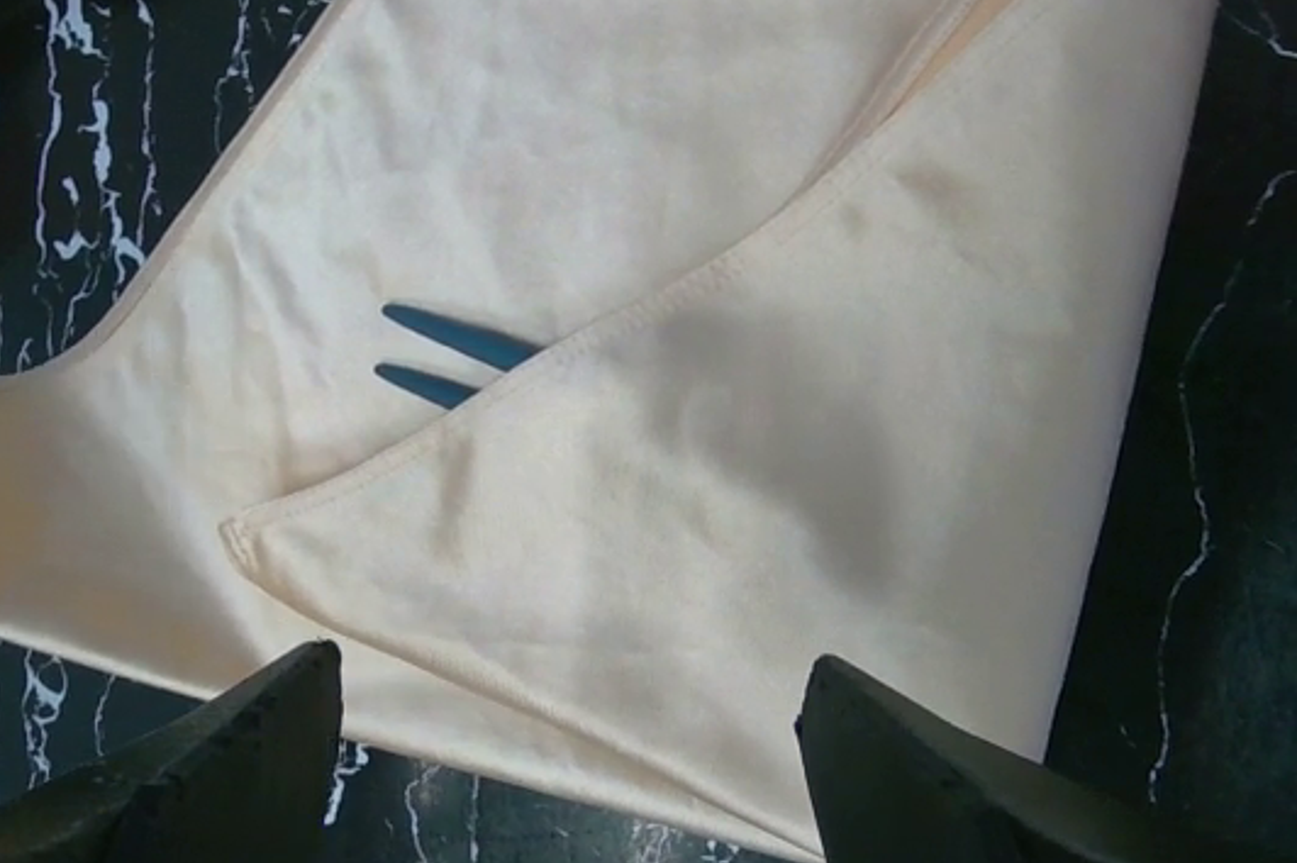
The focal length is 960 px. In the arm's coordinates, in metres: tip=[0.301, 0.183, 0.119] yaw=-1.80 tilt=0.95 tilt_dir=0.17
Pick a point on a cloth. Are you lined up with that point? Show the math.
Cloth: pixel (822, 218)
Where the gripper would land if lowered straight down: (757, 619)
Gap right in the picture ≈ 0.017 m
Gap up in the picture ≈ 0.096 m
Picture right, in the arm's axes = (cos(yaw), sin(yaw)) = (cos(-1.80), sin(-1.80)) = (-0.227, -0.974)
Picture up, in the arm's axes = (-sin(yaw), cos(yaw)) = (0.974, -0.227)
Move = gap right × picture right + gap up × picture up = 0.017 × (-0.227, -0.974) + 0.096 × (0.974, -0.227) = (0.090, -0.038) m
New position = tip + move = (0.301, 0.183) + (0.090, -0.038) = (0.391, 0.145) m
Length of the move = √(0.090² + (-0.038)²) = 0.098 m
Lined up (within 0.02 m)? 0.098 ≥ 0.02, so no
